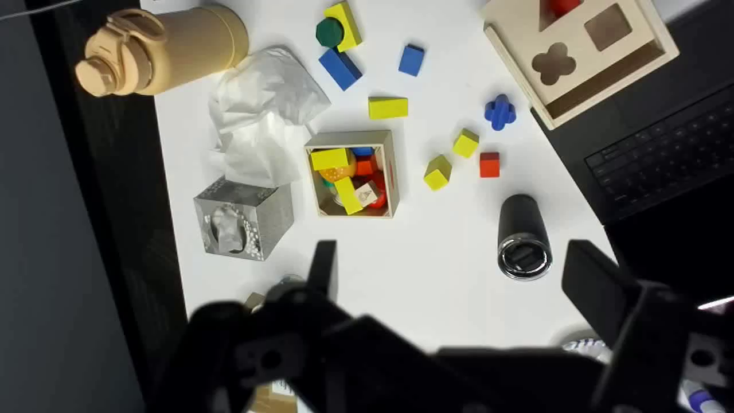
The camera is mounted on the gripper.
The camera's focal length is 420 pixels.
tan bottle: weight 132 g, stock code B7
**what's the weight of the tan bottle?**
The tan bottle weighs 132 g.

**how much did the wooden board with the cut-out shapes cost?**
Can't tell from the photo.

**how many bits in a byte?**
8 bits

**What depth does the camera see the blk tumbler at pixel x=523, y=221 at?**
0.592 m or so.

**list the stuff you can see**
Colored blocks, a small open box of blocks, a wooden shape sorter, a black cup, a tan bottle, a crumpled white bag or tissue, a silvery box and part of a laptop.

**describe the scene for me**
A white table seen from above, with small yellow, blue, red and green blocks scattered on it and more in a little open box. Other items sit around them, including a bottle, a dark cup and a wooden piece with cut-out shapes. Dark gripper parts fill the bottom of the frame.

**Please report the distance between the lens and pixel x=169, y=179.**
0.847 m, roughly.

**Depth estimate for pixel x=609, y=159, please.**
It's about 0.617 m away.

